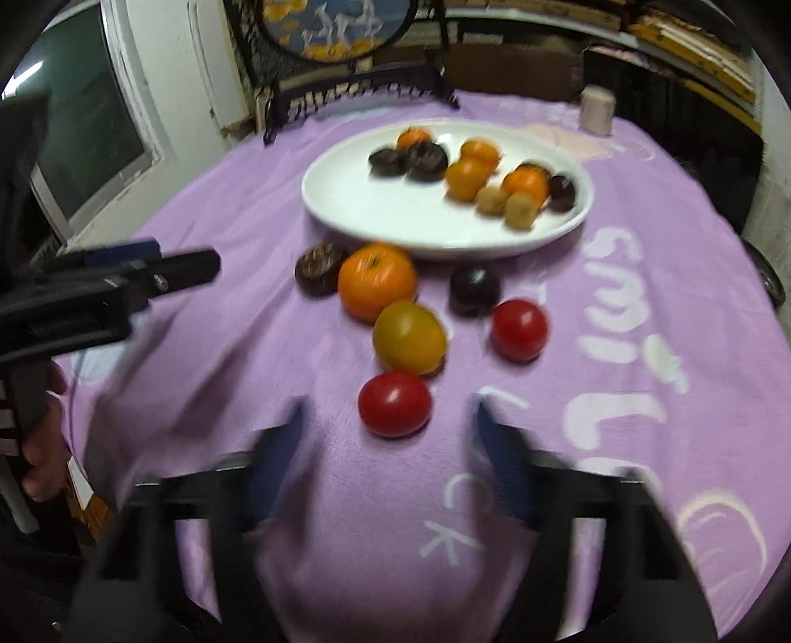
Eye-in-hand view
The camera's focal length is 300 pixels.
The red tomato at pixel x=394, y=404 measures 33mm across.
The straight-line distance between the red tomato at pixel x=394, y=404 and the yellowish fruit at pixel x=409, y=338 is 31mm.
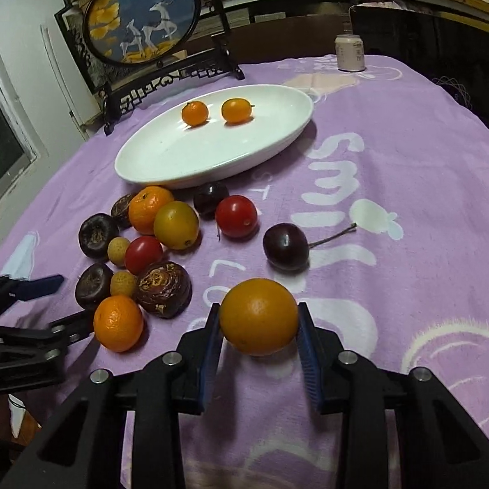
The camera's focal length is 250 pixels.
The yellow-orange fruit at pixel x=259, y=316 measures 34mm across.
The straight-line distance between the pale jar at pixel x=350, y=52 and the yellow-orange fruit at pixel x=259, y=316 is 575mm.
